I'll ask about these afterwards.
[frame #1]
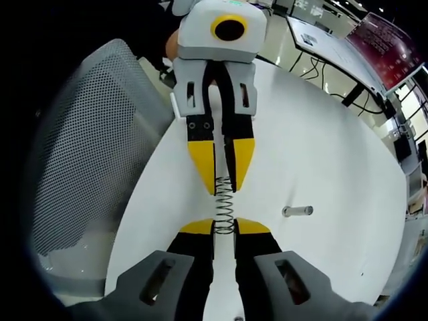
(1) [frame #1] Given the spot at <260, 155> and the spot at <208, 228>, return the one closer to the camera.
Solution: spot at <208, 228>
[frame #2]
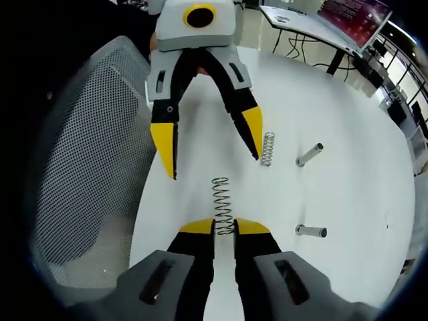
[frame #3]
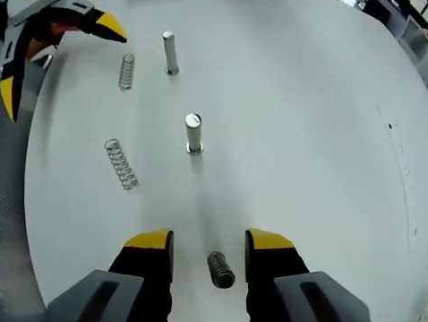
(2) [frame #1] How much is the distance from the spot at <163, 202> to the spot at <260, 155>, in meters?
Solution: 0.163
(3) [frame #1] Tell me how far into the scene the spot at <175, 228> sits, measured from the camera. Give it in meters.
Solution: 0.170
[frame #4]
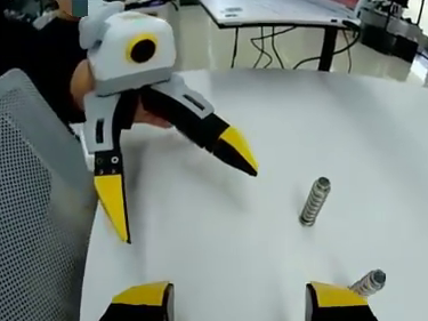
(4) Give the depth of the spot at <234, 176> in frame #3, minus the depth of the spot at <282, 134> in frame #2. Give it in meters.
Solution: -0.036
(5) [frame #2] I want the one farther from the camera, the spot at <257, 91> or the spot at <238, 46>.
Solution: spot at <238, 46>
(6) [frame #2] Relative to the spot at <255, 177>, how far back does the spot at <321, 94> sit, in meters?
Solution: 0.076
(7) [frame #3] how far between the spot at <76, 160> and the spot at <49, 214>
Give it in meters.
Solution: 0.077
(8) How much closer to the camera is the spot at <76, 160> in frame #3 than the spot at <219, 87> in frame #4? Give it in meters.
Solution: 0.262
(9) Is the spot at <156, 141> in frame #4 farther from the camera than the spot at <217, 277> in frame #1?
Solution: yes
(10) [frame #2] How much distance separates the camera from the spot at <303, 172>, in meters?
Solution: 0.194
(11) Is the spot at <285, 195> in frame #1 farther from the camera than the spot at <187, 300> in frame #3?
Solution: yes
